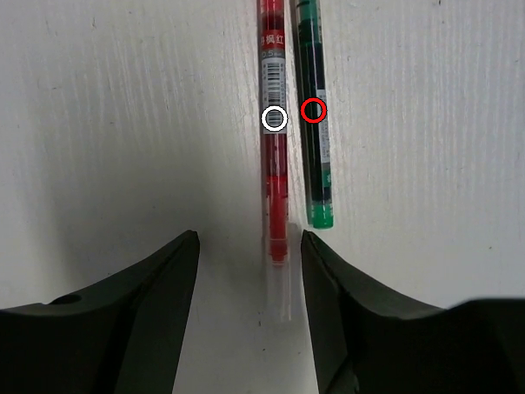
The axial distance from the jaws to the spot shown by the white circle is 0.034 meters.
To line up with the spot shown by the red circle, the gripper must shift right.
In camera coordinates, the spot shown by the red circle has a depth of 0.141 meters.
